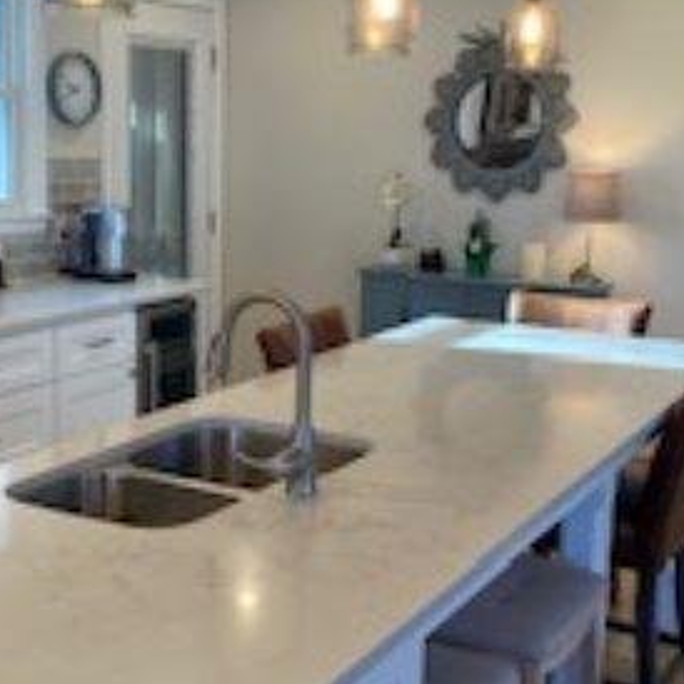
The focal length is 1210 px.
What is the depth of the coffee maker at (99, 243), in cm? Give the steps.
Edge pixels: (99, 204), (99, 280)
Actual size: about 31.1 cm
Size in the image = 280 - 204 = 76 px
Distance from the camera = focal length * actual size / size in the image = 1210 * 31.1 / 76 = 495.1 cm
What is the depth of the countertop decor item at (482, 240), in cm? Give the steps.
Edge pixels: (481, 211), (471, 276)
Actual size: about 29.4 cm
Size in the image = sqrt((481 - 471)^2 + (276 - 211)^2) = 66 px
Distance from the camera = focal length * actual size / size in the image = 1210 * 29.4 / 66 = 539.0 cm
